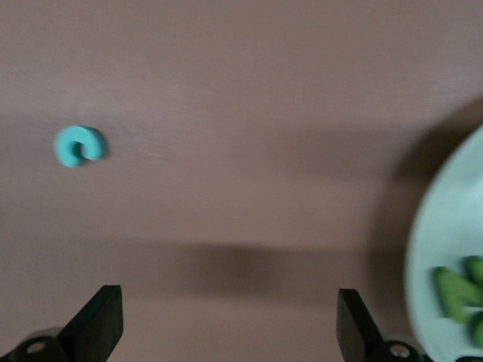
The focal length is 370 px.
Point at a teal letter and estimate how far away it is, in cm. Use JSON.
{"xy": [77, 146], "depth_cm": 21.5}
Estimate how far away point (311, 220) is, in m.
0.215
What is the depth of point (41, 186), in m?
0.220
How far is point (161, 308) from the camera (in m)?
0.224
